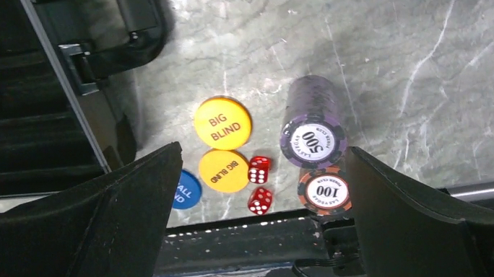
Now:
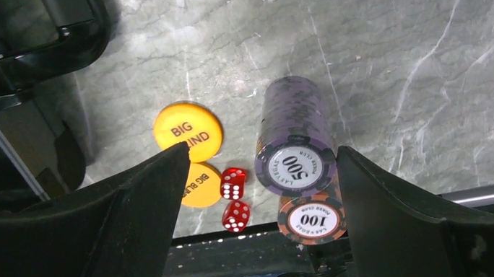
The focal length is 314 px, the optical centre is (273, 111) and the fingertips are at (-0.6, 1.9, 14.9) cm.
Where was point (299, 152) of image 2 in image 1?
[316, 128]
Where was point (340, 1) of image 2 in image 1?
[351, 13]
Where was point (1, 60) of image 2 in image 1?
[88, 56]
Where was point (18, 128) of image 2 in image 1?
[93, 111]
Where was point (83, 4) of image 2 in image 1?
[150, 15]
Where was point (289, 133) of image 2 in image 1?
[308, 112]
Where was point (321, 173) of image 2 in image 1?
[333, 147]
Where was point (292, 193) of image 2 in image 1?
[309, 165]
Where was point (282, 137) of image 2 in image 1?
[302, 115]
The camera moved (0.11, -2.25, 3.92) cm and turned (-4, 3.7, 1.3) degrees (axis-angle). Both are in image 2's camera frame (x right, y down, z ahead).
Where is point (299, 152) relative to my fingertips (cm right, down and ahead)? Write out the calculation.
In image 1: (316, 128)
Lens distortion: small
With the camera's turn undone = (316, 128) rotated by (4, -3.7, -1.3) degrees = (296, 105)
Shift in y = 105 - 152 = -47 px
Pixels from centre = 105 - 111 = -6 px
Depth = (focal length · move down - pixels from centre · move ahead) / shift = (314 · (-2.25) - (-6) · 3.92) / (-47) = (-706.5 - (-23.52)) / (-47) = -682.98 / (-47) = 14.5 cm
Right of the camera = (x - centre x) · depth / focal length = (299 - 273) · 14.5 / 314 = 1.2 cm
Down from the camera = (y - centre y) · depth / focal length = (152 - 111) · 14.5 / 314 = 1.9 cm
From the fingertips = (right, down, depth) - fingertips = (1.2, 1.9, 14.5) - (-0.6, 1.9, 14.9) = (1.8, 0.0, -0.4) cm
Between the fingers? yes
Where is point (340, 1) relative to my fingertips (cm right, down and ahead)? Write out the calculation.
In image 1: (351, 13)
Lens distortion: small
With the camera's turn undone = (351, 13) rotated by (4, -3.7, -1.3) degrees = (329, -12)
Shift in y = -12 - 1 = -13 px
Pixels from centre = -12 - 111 = -123 px
Depth = (focal length · move down - pixels from centre · move ahead) / shift = (314 · (-2.25) - (-123) · 3.92) / (-13) = (-706.5 - (-482.16)) / (-13) = -224.34 / (-13) = 17.3 cm
Right of the camera = (x - centre x) · depth / focal length = (340 - 273) · 17.3 / 314 = 3.7 cm
Down from the camera = (y - centre y) · depth / focal length = (1 - 111) · 17.3 / 314 = -6.1 cm
From the fingertips = (right, down, depth) - fingertips = (3.7, -6.1, 17.3) - (-0.6, 1.9, 14.9) = (4.3, -8.0, 2.4) cm
Between the fingers? no
